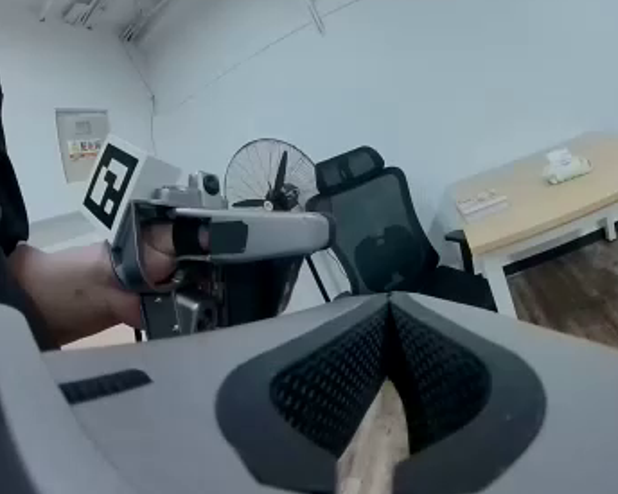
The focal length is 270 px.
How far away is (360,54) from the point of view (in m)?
1.420

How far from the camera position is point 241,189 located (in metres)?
1.737

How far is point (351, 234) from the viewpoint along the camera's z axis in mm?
1281

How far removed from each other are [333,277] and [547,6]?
7.961 ft

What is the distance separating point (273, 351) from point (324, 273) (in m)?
2.041

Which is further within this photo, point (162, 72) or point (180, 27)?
point (162, 72)

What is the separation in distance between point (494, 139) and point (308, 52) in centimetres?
139.2

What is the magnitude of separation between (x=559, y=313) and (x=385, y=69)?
5.784ft

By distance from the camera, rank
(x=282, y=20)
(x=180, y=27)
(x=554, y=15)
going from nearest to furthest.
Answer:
(x=554, y=15) < (x=282, y=20) < (x=180, y=27)

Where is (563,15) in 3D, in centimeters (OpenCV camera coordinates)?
(147.8, -134.4, 73.9)

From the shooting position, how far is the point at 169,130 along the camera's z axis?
7.694 ft

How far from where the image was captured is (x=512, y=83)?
3.547 ft

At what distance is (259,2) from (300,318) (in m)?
2.359

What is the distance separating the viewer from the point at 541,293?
1236mm

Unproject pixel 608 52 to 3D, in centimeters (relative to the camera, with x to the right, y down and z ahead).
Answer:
(179.2, -109.5, 69.1)

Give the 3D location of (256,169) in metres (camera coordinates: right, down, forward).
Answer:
(-0.330, -0.446, 1.629)

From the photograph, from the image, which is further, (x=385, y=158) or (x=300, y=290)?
(x=300, y=290)

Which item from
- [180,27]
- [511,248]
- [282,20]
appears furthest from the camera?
[180,27]

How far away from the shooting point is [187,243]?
7.34 inches

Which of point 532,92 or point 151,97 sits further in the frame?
point 151,97

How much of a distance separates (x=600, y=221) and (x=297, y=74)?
7.785 feet

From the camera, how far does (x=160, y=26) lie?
203.6 cm

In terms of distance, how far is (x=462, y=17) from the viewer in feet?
3.436
